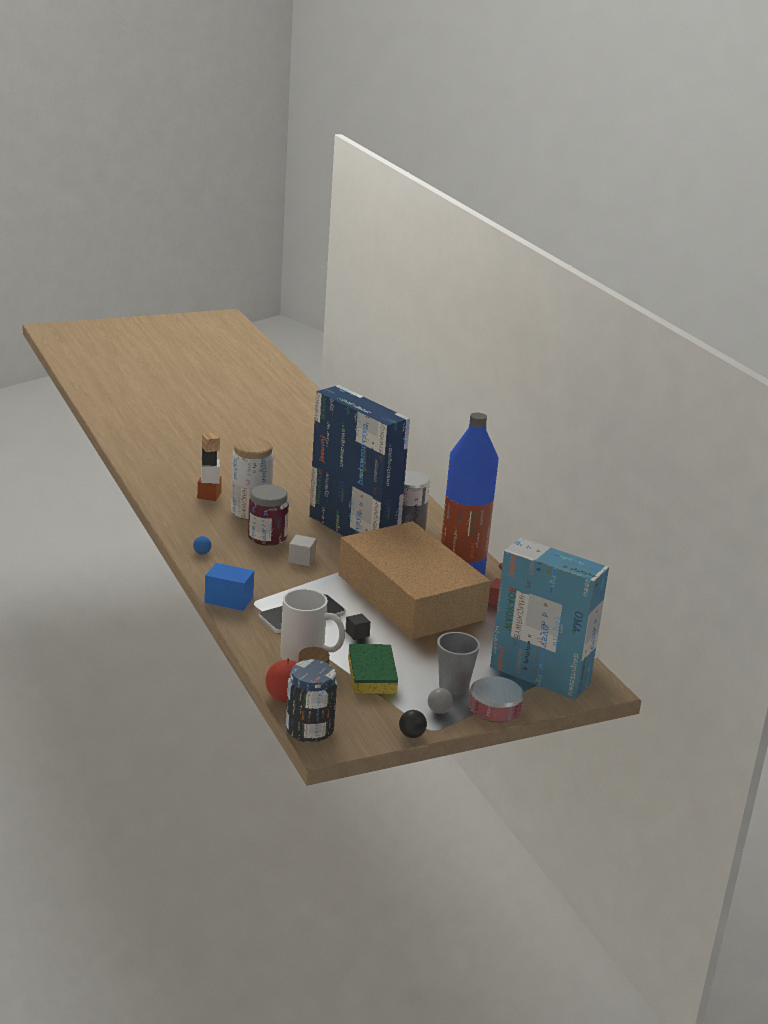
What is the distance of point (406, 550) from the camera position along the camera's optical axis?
2.561 meters

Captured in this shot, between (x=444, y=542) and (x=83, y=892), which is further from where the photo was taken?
(x=83, y=892)

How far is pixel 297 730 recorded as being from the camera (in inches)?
84.54

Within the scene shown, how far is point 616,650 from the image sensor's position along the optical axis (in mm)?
2871

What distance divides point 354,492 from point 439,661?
0.520 metres

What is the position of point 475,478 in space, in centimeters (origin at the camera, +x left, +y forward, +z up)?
(-16.2, 254.4, 5.9)

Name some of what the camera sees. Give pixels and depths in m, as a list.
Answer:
- box (357, 462): 2.675 m

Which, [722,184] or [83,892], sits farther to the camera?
[722,184]

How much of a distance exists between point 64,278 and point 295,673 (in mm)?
3840

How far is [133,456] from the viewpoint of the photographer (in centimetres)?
302.0

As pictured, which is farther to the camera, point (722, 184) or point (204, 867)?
point (722, 184)

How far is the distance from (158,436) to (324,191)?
3296 mm

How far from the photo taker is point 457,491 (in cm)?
256.5

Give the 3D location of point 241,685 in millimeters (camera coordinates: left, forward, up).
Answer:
(383, 3862, -466)

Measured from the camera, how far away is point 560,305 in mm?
2900

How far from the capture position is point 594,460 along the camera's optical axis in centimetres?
285.7

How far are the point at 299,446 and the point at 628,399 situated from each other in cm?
76.7

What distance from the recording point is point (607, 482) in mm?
2824
